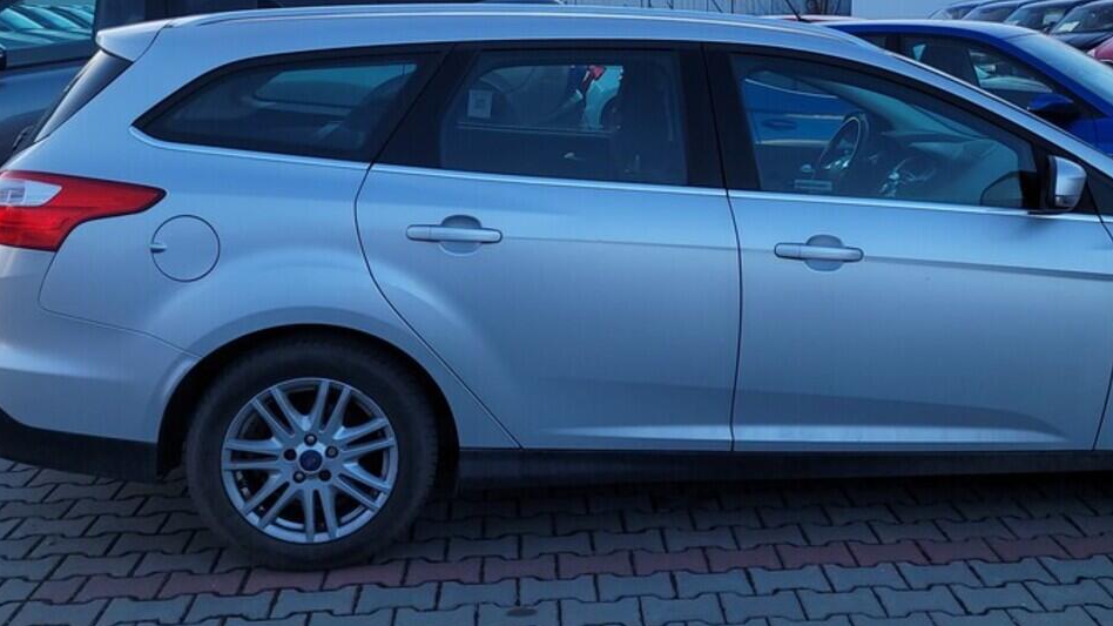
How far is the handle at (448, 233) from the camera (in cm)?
319.0
